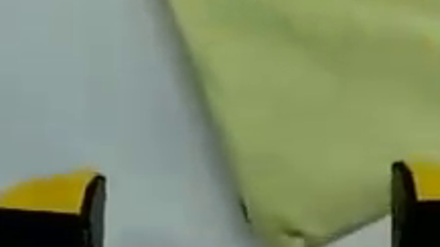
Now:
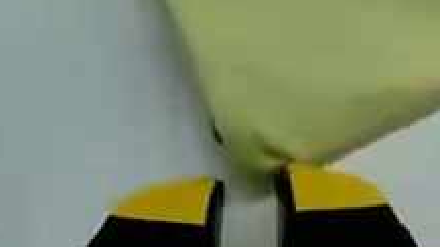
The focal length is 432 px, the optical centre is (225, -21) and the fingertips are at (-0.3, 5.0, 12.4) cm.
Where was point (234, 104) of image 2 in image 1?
[262, 189]
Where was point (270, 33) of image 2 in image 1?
[298, 128]
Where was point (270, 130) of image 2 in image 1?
[292, 212]
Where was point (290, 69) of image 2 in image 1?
[314, 162]
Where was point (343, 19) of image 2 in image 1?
[366, 114]
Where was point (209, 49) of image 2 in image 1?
[243, 142]
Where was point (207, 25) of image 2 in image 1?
[243, 120]
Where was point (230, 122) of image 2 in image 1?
[257, 205]
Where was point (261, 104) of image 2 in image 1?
[285, 190]
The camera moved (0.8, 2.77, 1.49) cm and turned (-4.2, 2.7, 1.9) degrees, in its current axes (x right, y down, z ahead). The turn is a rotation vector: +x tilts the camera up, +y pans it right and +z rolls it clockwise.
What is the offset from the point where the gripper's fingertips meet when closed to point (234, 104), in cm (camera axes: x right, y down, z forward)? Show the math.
In image 1: (262, 189)
Lens distortion: too large to triangulate
Depth ~ 13.8 cm
Right of the camera = (x - centre x) * depth / focal length = (234 - 225) * 13.8 / 432 = 0.3 cm
Down from the camera = (y - centre y) * depth / focal length = (104 - (-21)) * 13.8 / 432 = 4.0 cm
Offset = (right, down, depth) - fingertips = (0.3, 4.0, 13.8) - (-0.3, 5.0, 12.4) = (0.6, -1.0, 1.4) cm
Between the fingers? maybe
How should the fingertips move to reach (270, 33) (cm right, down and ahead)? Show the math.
In image 1: (298, 128)
Lens distortion: too large to triangulate
Depth ~ 15.8 cm
Right of the camera = (x - centre x) * depth / focal length = (270 - 225) * 15.8 / 432 = 1.6 cm
Down from the camera = (y - centre y) * depth / focal length = (33 - (-21)) * 15.8 / 432 = 2.0 cm
Offset = (right, down, depth) - fingertips = (1.6, 2.0, 15.8) - (-0.3, 5.0, 12.4) = (1.9, -3.0, 3.4) cm
Between the fingers? no
